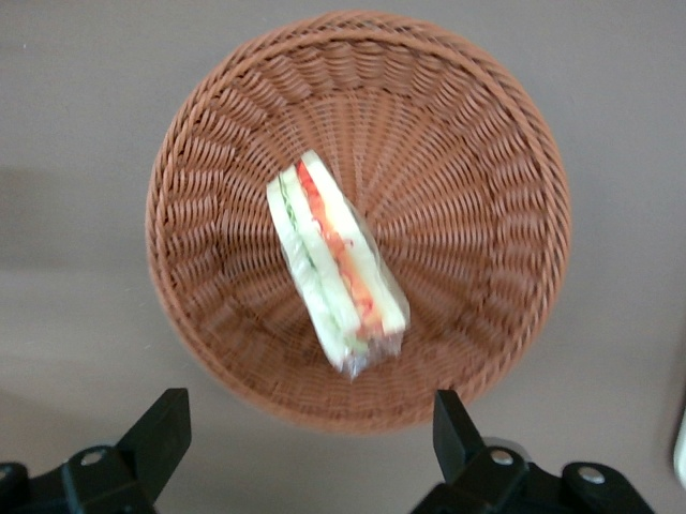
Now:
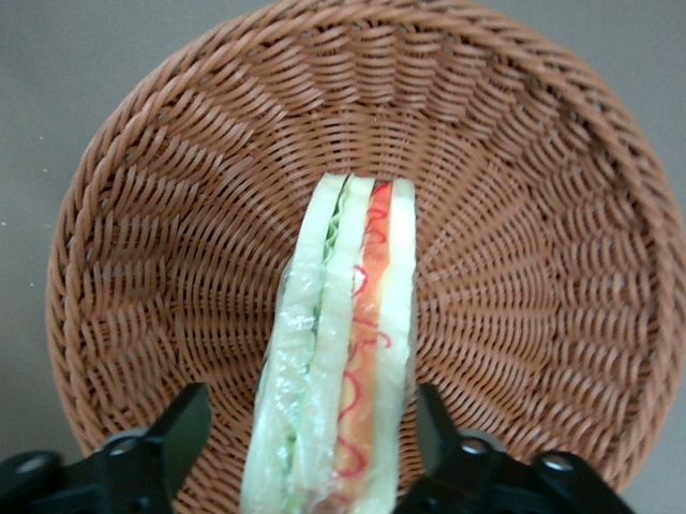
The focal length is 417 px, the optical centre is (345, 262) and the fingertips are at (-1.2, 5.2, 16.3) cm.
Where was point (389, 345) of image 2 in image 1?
[352, 244]
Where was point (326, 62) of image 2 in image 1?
[256, 91]
